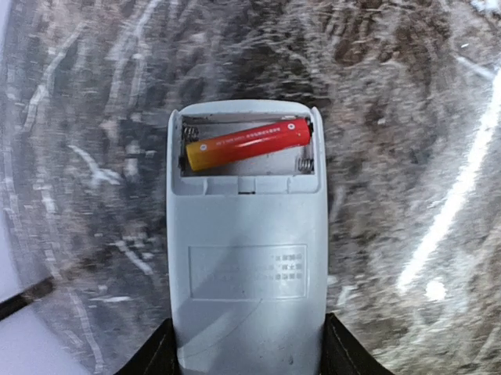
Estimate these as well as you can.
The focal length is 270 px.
Determine the length of the slim red battery. approx. 0.043m
What's the camera depth reading for the slim red battery? approx. 0.089m
